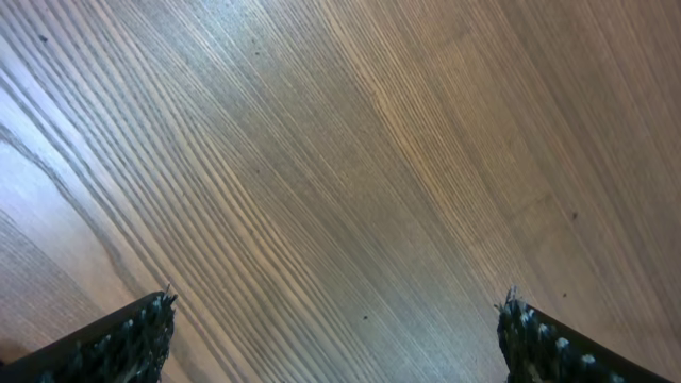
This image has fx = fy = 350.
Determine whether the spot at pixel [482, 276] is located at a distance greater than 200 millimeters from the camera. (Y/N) Y
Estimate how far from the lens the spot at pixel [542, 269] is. ~333 millimeters
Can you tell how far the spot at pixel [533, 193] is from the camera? ~318 millimeters
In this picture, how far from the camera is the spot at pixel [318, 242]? ~292 millimeters
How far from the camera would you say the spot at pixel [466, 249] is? ~316 millimeters
